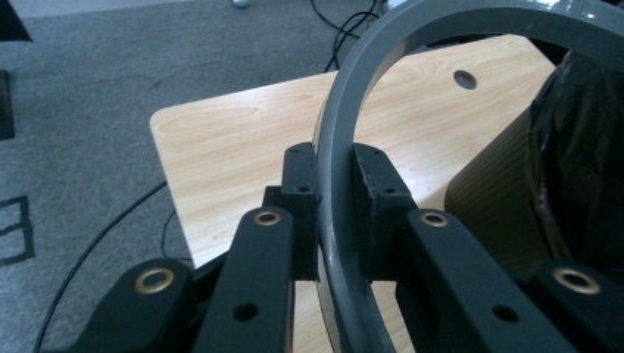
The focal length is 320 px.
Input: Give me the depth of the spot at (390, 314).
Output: 37 centimeters
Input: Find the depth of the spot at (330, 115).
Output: 11 centimeters
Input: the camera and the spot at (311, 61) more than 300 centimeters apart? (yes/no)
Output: no
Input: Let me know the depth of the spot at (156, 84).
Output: 122 centimeters
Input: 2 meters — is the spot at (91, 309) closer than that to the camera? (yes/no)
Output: yes
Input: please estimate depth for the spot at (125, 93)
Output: 117 centimeters
